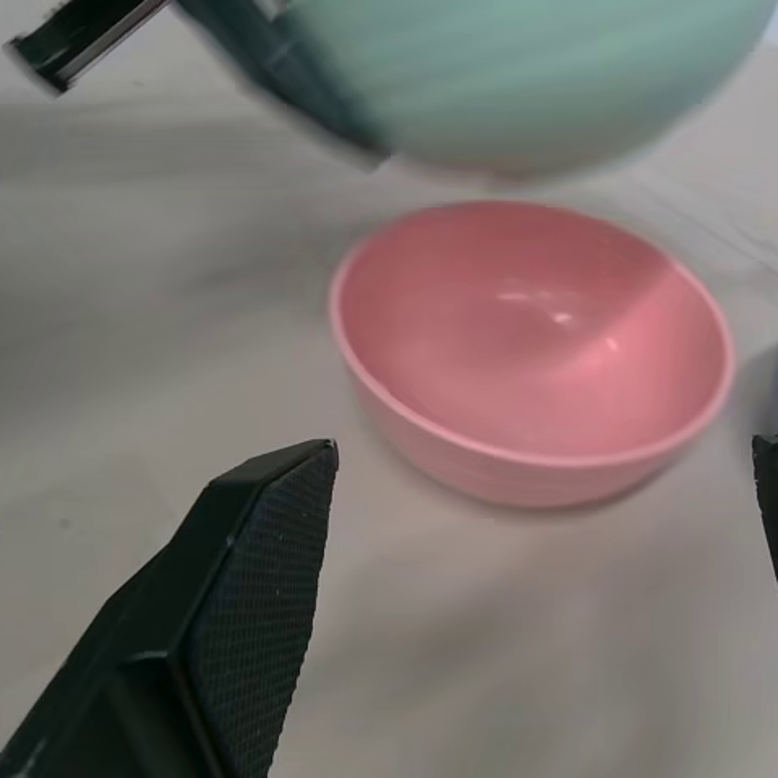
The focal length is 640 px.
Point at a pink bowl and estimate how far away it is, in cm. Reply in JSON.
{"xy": [527, 371], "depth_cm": 25.8}
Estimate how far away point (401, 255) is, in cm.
23.6
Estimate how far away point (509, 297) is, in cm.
26.9
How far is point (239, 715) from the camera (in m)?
0.065
